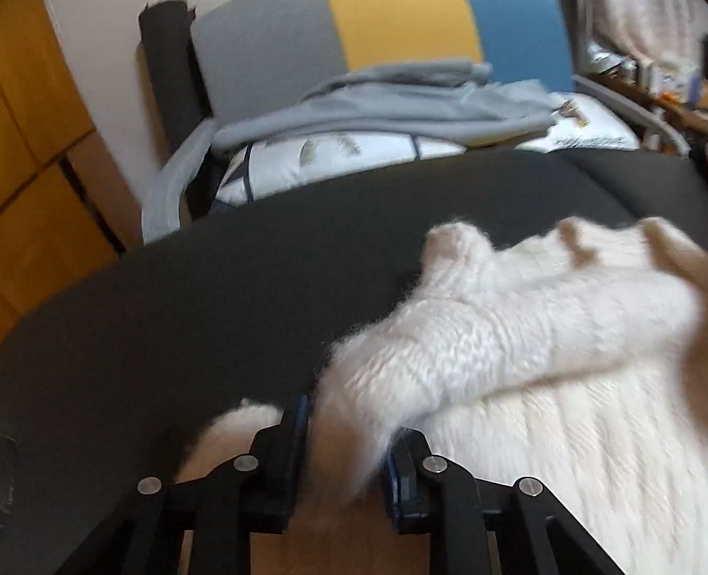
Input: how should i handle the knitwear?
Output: grip it gently and lift slowly so the knit doesn't snag or stretch.
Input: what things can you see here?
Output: knitted garment, black surface, chair, folded grey cloth, cushions, gripper
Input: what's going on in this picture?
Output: a black gripper is at a fuzzy cream knitted garment on a dark surface, with a chair holding grey cloth behind it.
Input: Is the dark tabletop at pixel (156,328) more distant from the camera than 100mm?
Output: Yes
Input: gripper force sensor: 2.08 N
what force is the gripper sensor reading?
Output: 2.08 N
Input: I'm checking: the spot at (140,328) further than 300mm from the camera?
Output: No
